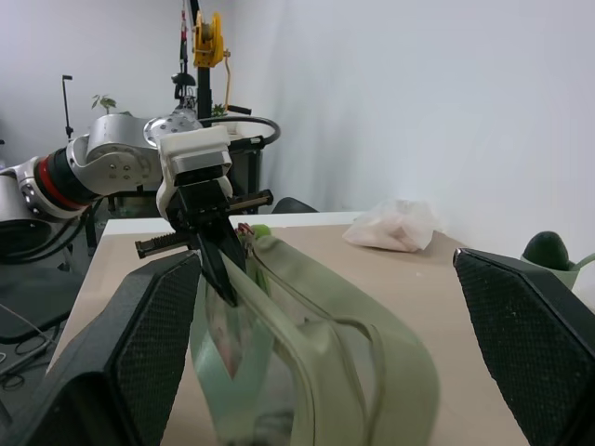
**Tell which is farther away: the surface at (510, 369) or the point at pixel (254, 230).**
point at pixel (254, 230)

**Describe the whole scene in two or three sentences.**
A white and black robot arm reaches over a tan tabletop and its gripper is at a pale green bag with clear panels. A crumpled plastic bag lies farther back on the table, and a dark green rounded object sits at the right. Behind the table are a plain white wall and a yellow device hanging near a black post.

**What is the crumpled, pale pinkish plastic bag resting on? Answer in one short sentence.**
The bag is resting on the table.

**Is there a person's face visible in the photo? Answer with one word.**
No

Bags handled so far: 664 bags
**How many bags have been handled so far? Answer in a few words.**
664 bags

